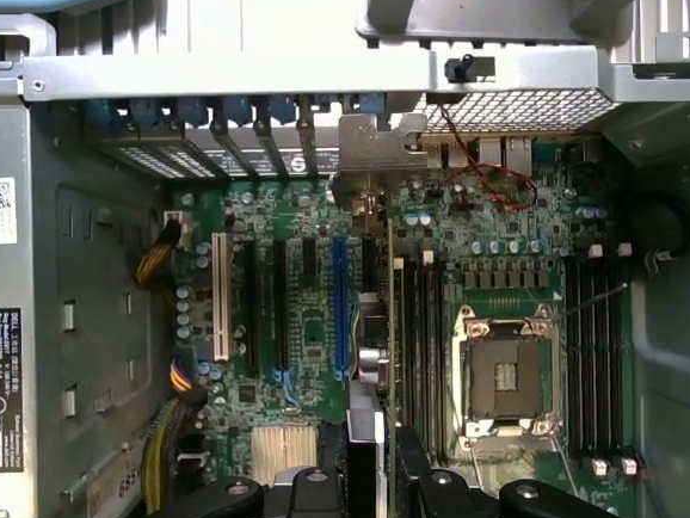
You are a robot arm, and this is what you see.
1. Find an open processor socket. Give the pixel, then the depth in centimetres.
(503, 375), 33 cm
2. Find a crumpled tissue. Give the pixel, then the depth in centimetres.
I can't tell, because I don't see any crumpled tissue.
